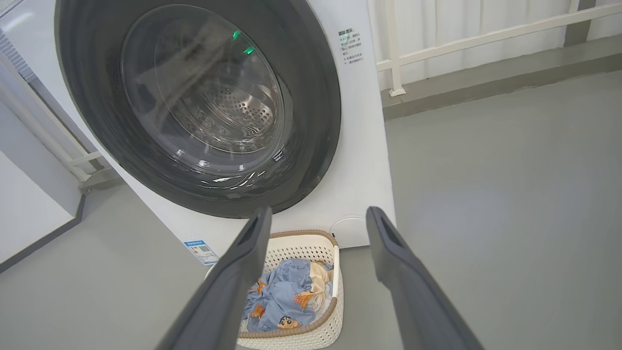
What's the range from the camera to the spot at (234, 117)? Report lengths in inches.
About 18.5 in.

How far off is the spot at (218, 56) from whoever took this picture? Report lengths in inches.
About 15.6 in.

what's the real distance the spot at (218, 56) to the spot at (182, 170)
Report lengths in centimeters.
About 24.0 cm.

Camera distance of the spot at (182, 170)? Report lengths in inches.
About 19.4 in.

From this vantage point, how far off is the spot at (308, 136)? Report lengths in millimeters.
About 388 mm.

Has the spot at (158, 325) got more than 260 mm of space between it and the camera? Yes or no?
Yes.

